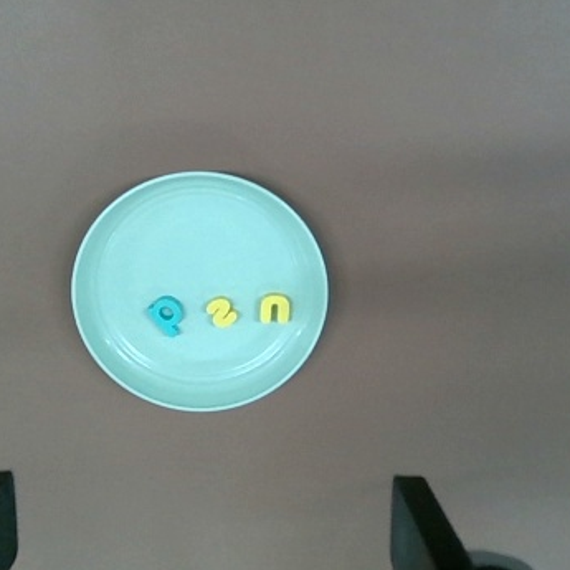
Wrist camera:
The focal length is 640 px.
> Does the ray from the fingers go within 5 cm of the blue plate at (202, 283)?
(A) Yes
(B) No
A
> How much does the wrist need to advance for the fingertips to be even with the blue plate at (202, 283)?
(A) 35 cm
(B) 7 cm
(C) 3 cm
(D) 16 cm
A
